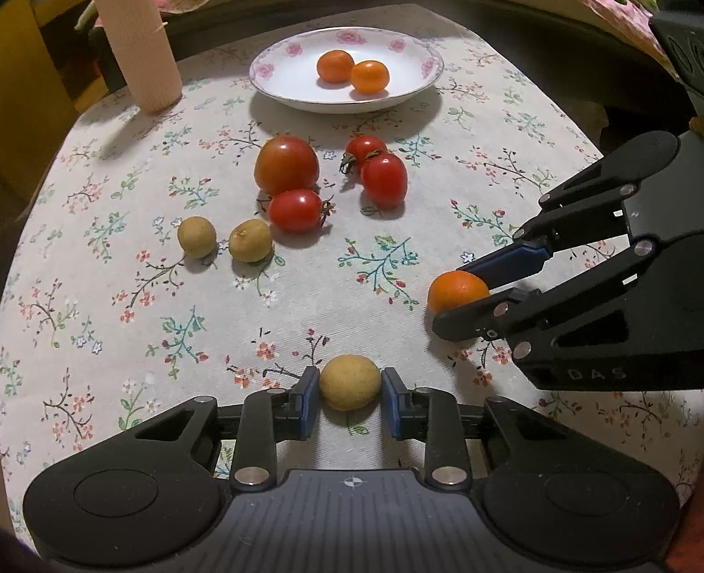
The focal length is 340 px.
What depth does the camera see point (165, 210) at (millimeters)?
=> about 219 mm
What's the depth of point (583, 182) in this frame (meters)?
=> about 0.133 m
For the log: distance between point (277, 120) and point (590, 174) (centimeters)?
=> about 24.4 cm
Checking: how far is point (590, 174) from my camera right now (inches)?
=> about 5.1 in
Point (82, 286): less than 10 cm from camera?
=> no
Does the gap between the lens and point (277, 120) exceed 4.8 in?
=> yes
